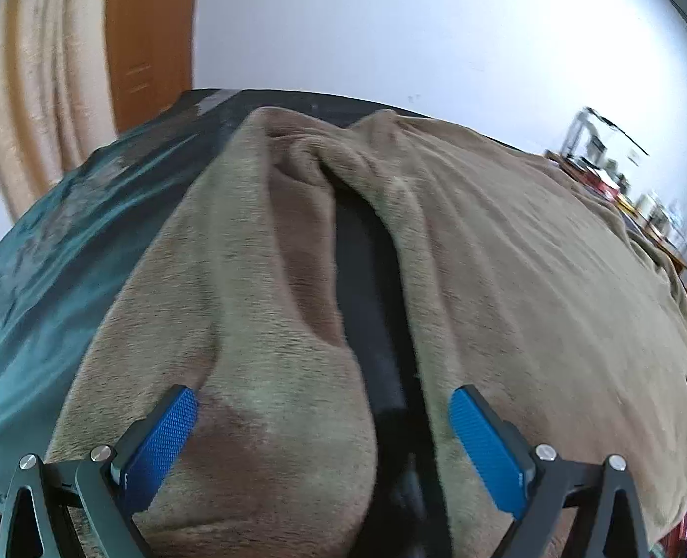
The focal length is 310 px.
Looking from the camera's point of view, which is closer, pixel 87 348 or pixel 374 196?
pixel 87 348

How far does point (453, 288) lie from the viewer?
179 mm

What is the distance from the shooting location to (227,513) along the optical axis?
80 millimetres

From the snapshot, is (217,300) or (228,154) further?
(228,154)

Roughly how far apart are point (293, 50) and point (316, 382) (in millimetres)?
1709

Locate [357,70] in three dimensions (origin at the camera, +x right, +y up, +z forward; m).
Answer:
(0.091, 1.112, 1.338)

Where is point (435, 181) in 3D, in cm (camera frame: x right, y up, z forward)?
(8.9, 9.4, 27.3)

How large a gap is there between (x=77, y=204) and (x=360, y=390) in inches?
10.82

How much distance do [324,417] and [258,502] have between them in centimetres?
4.3

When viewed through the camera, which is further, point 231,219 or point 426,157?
point 426,157

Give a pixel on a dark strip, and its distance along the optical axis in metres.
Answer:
(362, 308), 0.166 metres

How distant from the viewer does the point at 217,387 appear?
114 mm

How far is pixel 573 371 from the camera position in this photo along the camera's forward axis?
0.15 m

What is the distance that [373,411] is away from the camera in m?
0.12

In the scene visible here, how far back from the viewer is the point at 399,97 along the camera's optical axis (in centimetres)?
144.8

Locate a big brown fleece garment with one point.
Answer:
(527, 283)

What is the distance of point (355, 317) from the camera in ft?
0.53

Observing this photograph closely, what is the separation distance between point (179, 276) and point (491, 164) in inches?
16.35

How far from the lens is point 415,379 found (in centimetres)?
14.0
